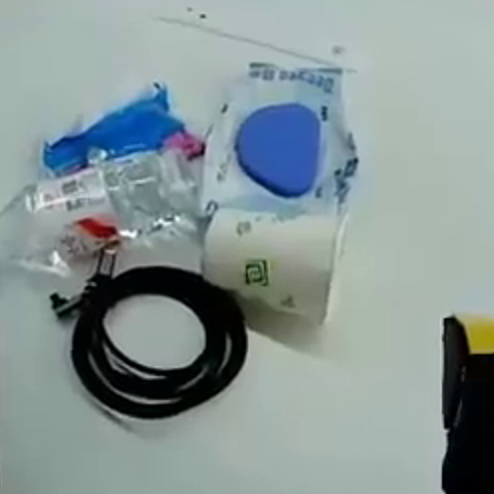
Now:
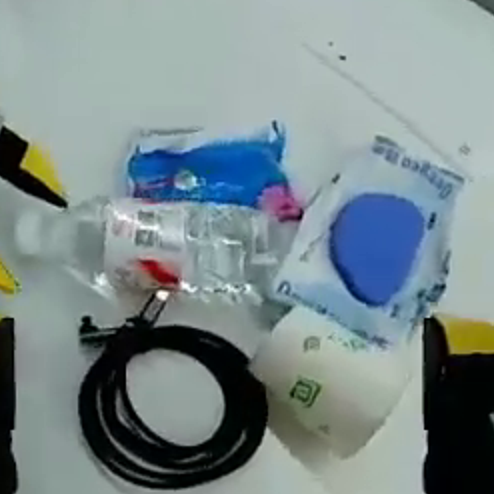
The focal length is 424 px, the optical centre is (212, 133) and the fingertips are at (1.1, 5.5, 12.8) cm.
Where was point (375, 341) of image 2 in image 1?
[303, 213]
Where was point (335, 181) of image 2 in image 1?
[224, 110]
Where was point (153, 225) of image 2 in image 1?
[77, 191]
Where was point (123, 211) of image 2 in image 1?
[47, 189]
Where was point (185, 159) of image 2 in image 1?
[88, 137]
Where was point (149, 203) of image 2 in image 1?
[68, 176]
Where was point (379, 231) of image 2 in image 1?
[278, 136]
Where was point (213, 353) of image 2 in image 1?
[173, 283]
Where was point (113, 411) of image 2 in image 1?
[106, 363]
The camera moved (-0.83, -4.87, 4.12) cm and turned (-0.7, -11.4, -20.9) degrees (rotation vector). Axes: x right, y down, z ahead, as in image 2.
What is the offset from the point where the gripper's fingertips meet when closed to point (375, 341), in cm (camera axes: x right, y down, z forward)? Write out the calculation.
Match in image 1: (303, 213)
Lens distortion: too large to triangulate
Depth by eye: about 26.5 cm
Right of the camera: about 11.8 cm
Down from the camera: about 15.1 cm
Offset = (right, down, depth) - fingertips = (11.8, 15.1, 26.5) - (1.1, 5.5, 12.8) = (10.7, 9.6, 13.7) cm
Between the fingers? no
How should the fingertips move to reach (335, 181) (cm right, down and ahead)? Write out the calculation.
Match in image 1: (224, 110)
Lens distortion: small
Without the rotation = (224, 110) rotated by (0.7, 11.4, 20.9) degrees = (317, 126)
Disparity in y = 126 - 181 = -55 px
Pixels from centre = 126 - 133 = -7 px
Depth = (focal length * move down - pixels from centre * move ahead) / disparity = (424 * (-4.87) - (-7) * 4.12) / (-55) = (-2064.88 - (-28.84)) / (-55) = -2036.04 / (-55) = 37.0 cm
Right of the camera: about 11.0 cm
Down from the camera: about 4.3 cm
Offset = (right, down, depth) - fingertips = (11.0, 4.3, 37.0) - (1.1, 5.5, 12.8) = (9.9, -1.2, 24.2) cm
Between the fingers? no
